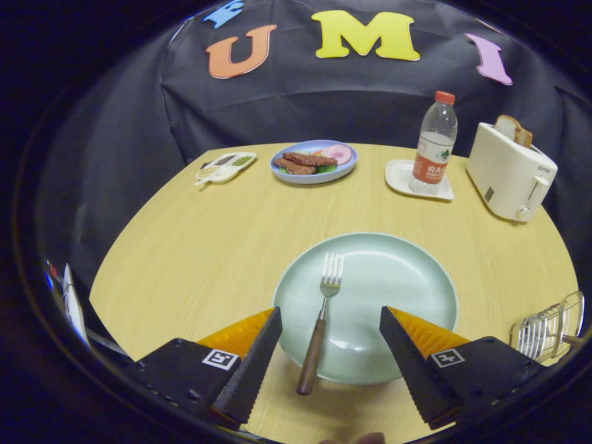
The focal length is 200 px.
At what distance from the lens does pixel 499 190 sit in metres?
0.203

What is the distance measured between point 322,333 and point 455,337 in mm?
119

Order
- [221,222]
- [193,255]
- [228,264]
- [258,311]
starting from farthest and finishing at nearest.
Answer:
[221,222] > [193,255] > [228,264] > [258,311]

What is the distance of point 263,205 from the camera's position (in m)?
0.367

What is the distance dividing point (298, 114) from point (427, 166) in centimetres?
50.7

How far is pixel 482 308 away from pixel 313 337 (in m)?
0.213

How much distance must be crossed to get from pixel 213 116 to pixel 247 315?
0.837 metres

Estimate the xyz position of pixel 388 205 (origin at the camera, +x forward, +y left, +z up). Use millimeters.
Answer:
(313, -156, 33)

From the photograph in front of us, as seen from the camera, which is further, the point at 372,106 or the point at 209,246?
the point at 372,106

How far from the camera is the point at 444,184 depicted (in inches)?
12.56

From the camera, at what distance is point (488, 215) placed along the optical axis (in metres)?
0.240

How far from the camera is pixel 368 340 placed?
0.158 metres

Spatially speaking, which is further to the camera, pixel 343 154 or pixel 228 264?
pixel 343 154

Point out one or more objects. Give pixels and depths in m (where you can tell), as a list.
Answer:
- wire cutlery holder (549, 330)
- white toaster (508, 173)
- fork (321, 324): 0.164 m
- pale green plate (401, 277): 0.202 m
- water bottle (434, 145)
- small divided dish (225, 167): 0.507 m

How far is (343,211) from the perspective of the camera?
1.049ft

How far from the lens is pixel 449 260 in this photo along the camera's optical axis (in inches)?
8.16

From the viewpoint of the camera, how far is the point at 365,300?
0.637 feet

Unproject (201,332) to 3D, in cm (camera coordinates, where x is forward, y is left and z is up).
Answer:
(19.7, 13.2, -15.9)
